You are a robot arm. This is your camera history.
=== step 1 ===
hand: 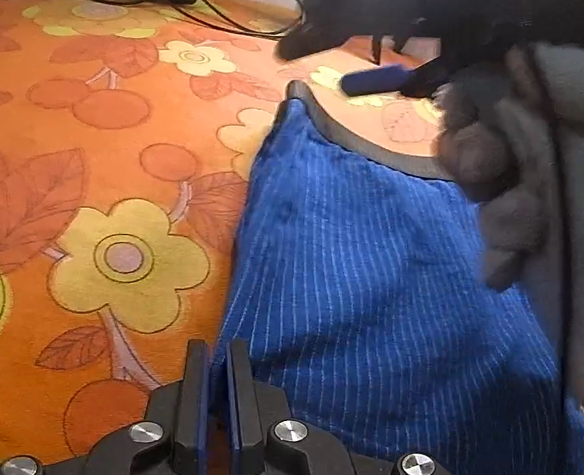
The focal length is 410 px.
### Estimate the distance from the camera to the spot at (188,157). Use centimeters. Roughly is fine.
Roughly 22 centimeters

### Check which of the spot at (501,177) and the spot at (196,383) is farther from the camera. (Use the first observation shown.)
The spot at (501,177)

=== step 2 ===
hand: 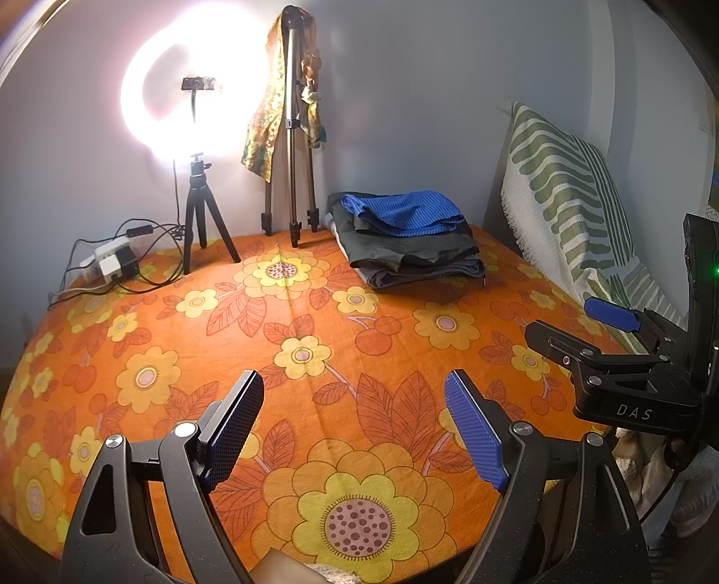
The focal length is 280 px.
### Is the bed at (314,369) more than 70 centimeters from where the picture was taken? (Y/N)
N

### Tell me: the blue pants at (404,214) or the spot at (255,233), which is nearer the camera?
The blue pants at (404,214)

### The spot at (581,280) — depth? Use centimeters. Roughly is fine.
Roughly 49 centimeters

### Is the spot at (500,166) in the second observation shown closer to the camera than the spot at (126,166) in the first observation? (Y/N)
N

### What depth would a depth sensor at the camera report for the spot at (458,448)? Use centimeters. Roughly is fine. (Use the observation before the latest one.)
Roughly 14 centimeters

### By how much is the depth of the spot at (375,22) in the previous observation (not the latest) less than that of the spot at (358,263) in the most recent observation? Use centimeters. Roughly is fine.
25 centimeters

